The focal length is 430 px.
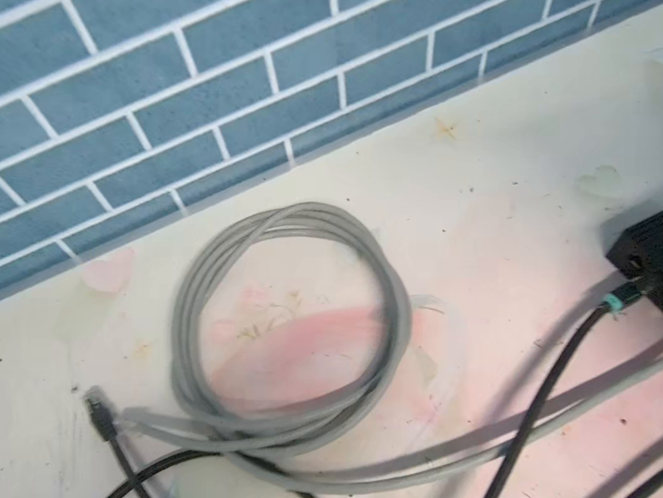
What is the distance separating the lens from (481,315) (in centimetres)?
31.4

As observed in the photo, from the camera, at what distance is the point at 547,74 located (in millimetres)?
461

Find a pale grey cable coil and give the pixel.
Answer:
(285,335)

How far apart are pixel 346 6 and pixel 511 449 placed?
34.3 cm

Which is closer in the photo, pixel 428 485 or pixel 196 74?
pixel 428 485

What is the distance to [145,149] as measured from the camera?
0.388 meters

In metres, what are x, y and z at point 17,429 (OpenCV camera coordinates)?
(-0.247, 0.131, 0.300)

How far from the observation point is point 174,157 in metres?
0.405

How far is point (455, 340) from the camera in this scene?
305 mm

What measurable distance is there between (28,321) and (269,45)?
0.306m

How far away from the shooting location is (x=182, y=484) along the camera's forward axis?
263 millimetres

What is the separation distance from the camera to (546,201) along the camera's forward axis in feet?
1.210

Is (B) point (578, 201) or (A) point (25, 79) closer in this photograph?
(A) point (25, 79)

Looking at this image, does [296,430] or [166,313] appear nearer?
[296,430]

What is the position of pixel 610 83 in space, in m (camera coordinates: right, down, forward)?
(0.253, -0.135, 0.442)

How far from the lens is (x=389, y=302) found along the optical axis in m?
0.328

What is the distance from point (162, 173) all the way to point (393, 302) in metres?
0.246

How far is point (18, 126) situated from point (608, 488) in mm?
465
